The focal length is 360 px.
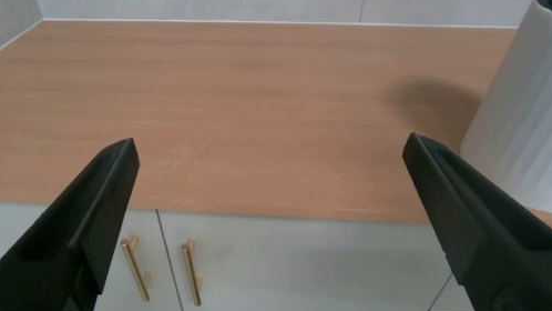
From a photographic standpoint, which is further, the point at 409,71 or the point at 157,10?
the point at 157,10

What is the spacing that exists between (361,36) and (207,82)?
0.415 m

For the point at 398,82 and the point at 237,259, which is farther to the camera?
the point at 398,82

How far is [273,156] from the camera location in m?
0.486

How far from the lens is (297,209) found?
0.416 m

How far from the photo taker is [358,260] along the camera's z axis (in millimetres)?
503

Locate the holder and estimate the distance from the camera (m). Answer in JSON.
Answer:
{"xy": [547, 104], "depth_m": 0.383}

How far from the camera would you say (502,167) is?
1.440 ft

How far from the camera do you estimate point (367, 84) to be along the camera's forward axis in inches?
26.11

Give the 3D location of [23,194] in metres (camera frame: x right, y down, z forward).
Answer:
(-0.306, 0.048, 0.407)

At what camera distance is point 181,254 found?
0.499 metres

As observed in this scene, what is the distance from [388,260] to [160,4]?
754 mm

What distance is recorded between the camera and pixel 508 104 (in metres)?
0.415

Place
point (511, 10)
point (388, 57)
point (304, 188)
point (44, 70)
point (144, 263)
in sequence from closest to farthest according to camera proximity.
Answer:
point (304, 188) < point (144, 263) < point (44, 70) < point (388, 57) < point (511, 10)

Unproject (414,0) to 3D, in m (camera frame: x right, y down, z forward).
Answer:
(0.319, -0.360, 0.870)

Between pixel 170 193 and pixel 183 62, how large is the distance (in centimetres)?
37.0

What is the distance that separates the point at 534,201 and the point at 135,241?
49.5 cm

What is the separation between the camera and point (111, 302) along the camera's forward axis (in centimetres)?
60.7
